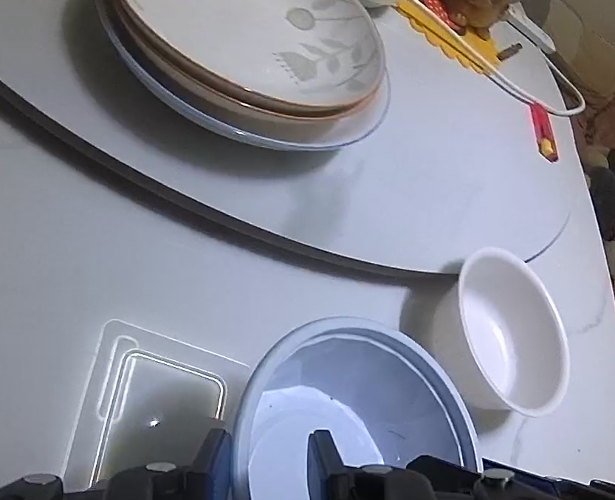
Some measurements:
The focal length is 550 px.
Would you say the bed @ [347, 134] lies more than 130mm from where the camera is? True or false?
This image doesn't seem to have a bed in it.

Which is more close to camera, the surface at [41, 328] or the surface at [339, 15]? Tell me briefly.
The surface at [41, 328] is in front.

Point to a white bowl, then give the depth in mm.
[512, 331], 403mm

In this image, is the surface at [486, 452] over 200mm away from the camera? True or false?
true

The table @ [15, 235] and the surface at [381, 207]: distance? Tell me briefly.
They're about 228mm apart.

